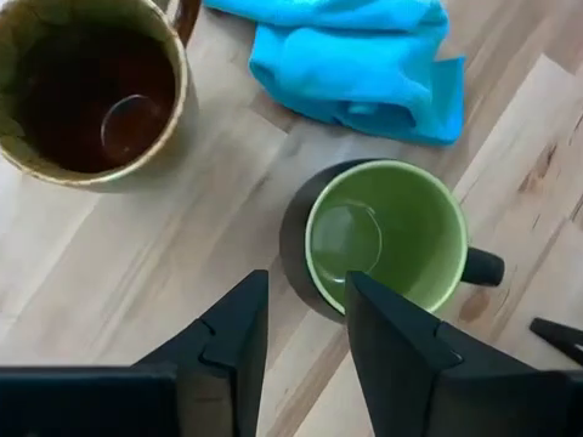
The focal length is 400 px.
If the items were numbered upward starting from the bottom of the picture, which of the green mug near (384, 238) or the brown mug near (80, 84) gets the larger number?
the brown mug

From the camera's view, to sweep the green mug near (384, 238) away from the gripper, do you sweep to the left?
no

Knock the brown mug near (80, 84) into the green mug near (384, 238): which way does the green mug near (384, 238) go on camera, right or left?
right

Treating the image as a 2D array with row 0 at the bottom, is the brown mug near (80, 84) in a higher-numbered row than the green mug near (384, 238)?
yes

Would a small move of the gripper to the camera's left take it farther from the brown mug near (80, 84)?
no

